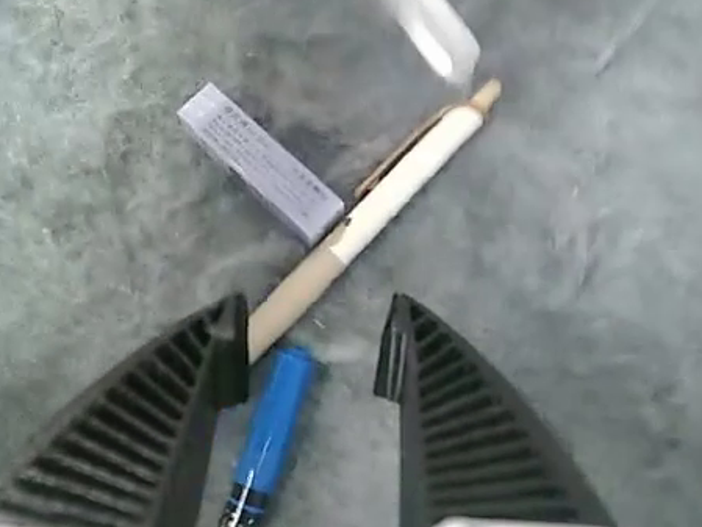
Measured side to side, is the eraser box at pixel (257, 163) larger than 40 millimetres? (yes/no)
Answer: No.
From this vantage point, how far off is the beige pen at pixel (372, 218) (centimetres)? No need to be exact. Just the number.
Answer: 21
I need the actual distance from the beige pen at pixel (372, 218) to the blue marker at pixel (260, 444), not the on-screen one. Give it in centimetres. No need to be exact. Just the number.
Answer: 7
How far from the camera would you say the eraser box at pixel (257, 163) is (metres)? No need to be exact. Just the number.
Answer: 0.22
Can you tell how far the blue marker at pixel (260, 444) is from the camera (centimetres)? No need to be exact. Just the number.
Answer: 20
